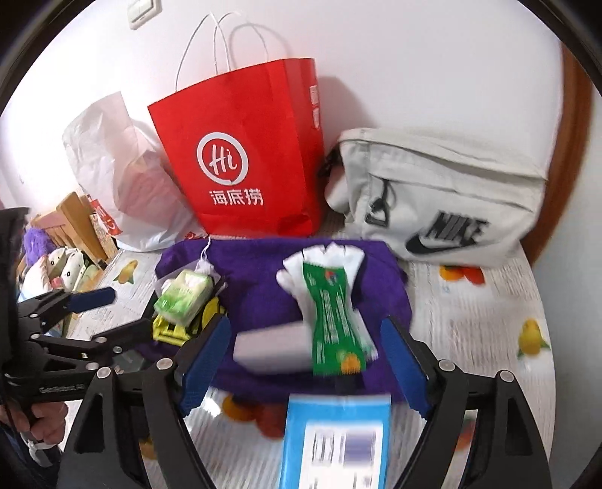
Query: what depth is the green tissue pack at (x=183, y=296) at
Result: I'd say 25.9 centimeters.
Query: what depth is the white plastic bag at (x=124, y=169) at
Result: I'd say 27.6 centimeters.
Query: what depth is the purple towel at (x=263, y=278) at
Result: I'd say 32.9 centimeters.
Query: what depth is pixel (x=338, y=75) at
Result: I'd say 27.4 centimeters.
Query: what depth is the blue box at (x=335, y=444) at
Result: I'd say 13.8 centimeters.
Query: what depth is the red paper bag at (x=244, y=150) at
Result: I'd say 26.8 centimeters.
